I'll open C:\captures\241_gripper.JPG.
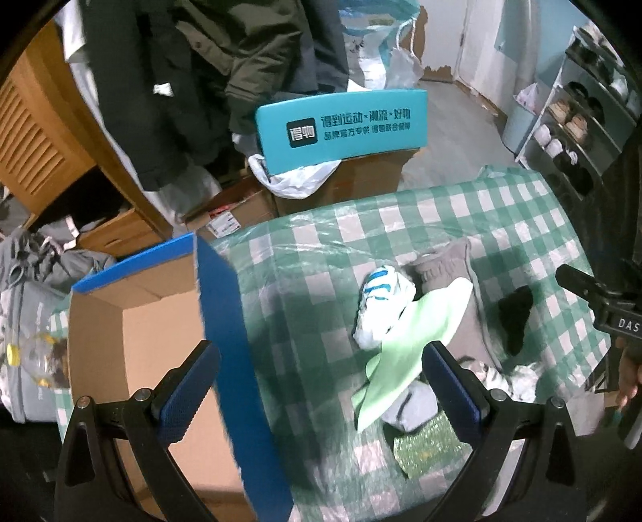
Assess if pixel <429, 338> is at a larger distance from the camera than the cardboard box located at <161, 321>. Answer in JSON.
{"estimate": false}

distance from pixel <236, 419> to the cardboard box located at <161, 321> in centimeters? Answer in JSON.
{"estimate_cm": 20.9}

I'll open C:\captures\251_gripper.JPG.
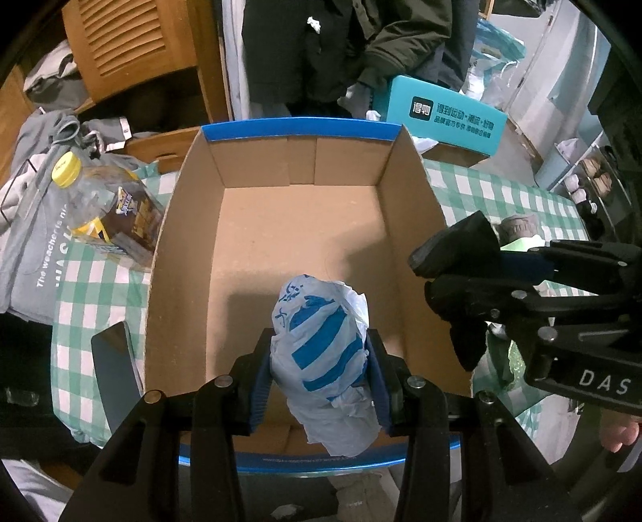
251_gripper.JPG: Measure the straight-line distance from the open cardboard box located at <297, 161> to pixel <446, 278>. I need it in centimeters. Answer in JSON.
{"estimate_cm": 23.3}

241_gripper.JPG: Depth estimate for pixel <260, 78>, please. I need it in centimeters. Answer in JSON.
{"estimate_cm": 29.6}

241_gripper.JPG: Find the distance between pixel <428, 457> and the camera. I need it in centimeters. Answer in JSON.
{"estimate_cm": 18.3}

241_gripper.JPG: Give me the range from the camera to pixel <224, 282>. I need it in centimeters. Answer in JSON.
{"estimate_cm": 25.0}

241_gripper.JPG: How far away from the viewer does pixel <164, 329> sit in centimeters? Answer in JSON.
{"estimate_cm": 28.7}

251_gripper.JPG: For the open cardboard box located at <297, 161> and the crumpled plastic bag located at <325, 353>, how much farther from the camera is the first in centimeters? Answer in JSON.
{"estimate_cm": 19.5}

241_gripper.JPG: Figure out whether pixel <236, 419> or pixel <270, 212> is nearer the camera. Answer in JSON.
{"estimate": "pixel <236, 419>"}

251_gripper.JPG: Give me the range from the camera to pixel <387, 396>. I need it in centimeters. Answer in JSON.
{"estimate_cm": 7.3}

